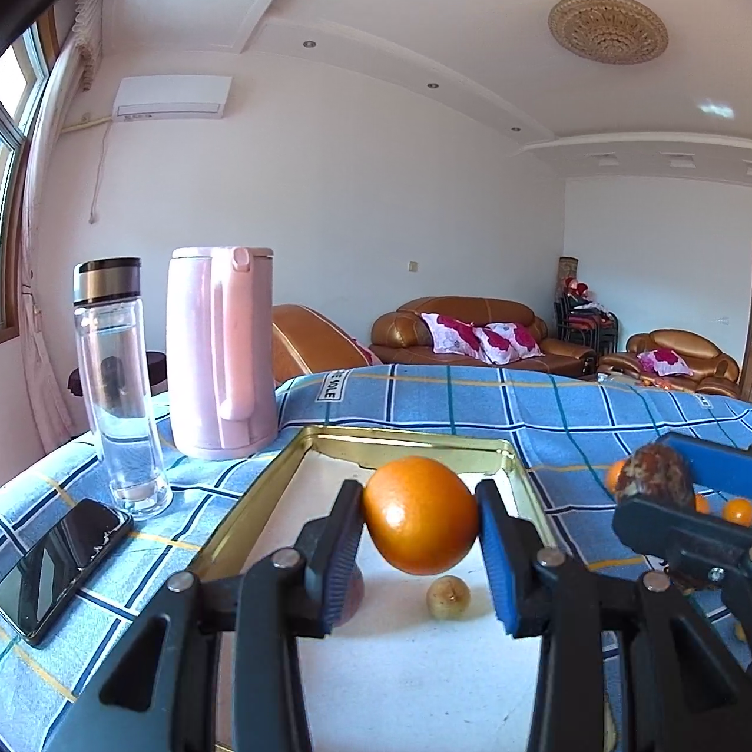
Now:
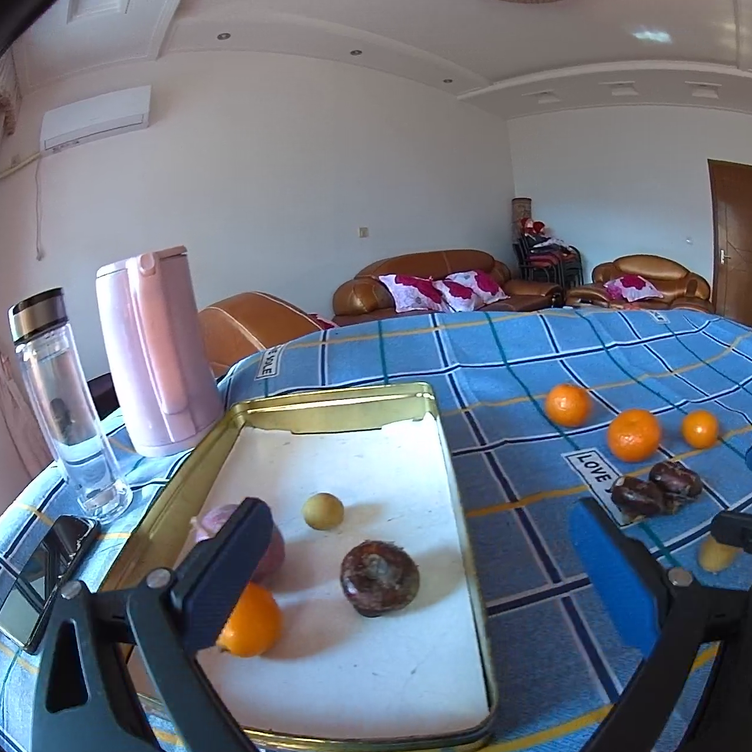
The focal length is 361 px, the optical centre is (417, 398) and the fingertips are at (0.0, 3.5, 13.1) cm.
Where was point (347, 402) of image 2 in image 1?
[420, 445]
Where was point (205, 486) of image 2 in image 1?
[269, 506]
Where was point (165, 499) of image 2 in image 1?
[240, 509]
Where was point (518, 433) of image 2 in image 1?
[580, 500]
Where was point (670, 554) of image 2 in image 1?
[712, 624]
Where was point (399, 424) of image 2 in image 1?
[470, 476]
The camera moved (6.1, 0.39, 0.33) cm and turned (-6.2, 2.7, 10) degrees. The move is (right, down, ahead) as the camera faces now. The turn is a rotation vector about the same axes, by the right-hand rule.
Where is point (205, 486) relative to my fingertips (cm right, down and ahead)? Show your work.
Same point in image 1: (269, 506)
Lens distortion: too large to triangulate
Depth by eye ≈ 25.1 cm
Right of the camera ≈ -17.3 cm
Down from the camera ≈ 7.2 cm
Offset = (right, down, depth) − fingertips = (-17.3, 7.2, 25.1) − (0.0, 3.5, 13.1) = (-17.3, 3.7, 12.0) cm
Between the fingers? no
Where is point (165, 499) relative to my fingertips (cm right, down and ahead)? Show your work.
Same point in image 1: (240, 509)
Lens distortion: too large to triangulate
Depth by eye ≈ 19.5 cm
Right of the camera ≈ -17.2 cm
Down from the camera ≈ 6.9 cm
Offset = (right, down, depth) − fingertips = (-17.2, 6.9, 19.5) − (0.0, 3.5, 13.1) = (-17.2, 3.4, 6.4) cm
Between the fingers? no
